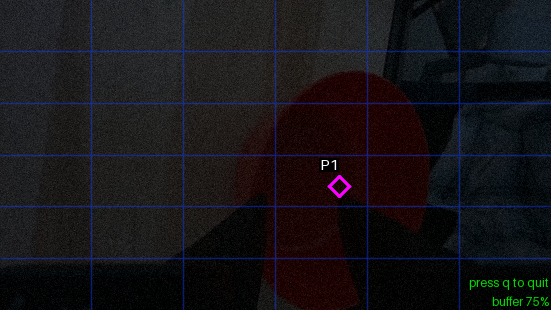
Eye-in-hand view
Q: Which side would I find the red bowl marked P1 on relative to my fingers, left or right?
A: right
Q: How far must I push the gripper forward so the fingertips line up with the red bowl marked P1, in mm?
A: 80 mm
